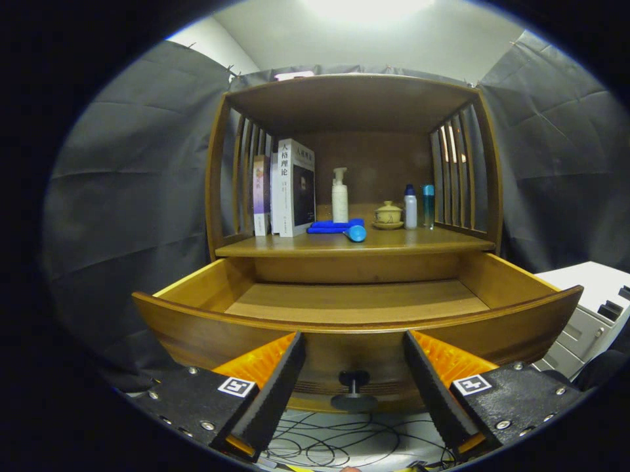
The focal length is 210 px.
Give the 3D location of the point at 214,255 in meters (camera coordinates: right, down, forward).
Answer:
(-0.192, 0.039, 0.373)

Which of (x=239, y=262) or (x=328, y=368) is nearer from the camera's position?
(x=328, y=368)

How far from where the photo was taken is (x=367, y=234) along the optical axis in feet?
1.584

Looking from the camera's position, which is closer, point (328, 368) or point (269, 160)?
point (328, 368)

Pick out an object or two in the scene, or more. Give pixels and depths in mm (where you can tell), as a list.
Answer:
- wooden cabinet (353, 104): 427 mm
- small lidded pot (388, 215): 532 mm
- white pump bottle (339, 196): 566 mm
- desk (425, 240)

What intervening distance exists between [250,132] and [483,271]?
652mm

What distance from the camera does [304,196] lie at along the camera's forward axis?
56.2cm

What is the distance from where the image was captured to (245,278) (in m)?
0.450

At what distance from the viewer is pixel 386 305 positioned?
1.161ft

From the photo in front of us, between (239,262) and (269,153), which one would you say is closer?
(239,262)

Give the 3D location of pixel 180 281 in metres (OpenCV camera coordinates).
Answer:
(-0.202, 0.072, 0.266)

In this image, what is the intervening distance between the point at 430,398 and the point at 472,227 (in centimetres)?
45.4

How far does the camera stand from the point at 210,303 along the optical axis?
31.8cm

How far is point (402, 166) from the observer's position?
0.626 m

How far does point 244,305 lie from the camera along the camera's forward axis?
38.7 centimetres

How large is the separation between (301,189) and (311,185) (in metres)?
0.077

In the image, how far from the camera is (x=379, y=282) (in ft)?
1.489

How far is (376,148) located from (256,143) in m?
0.375
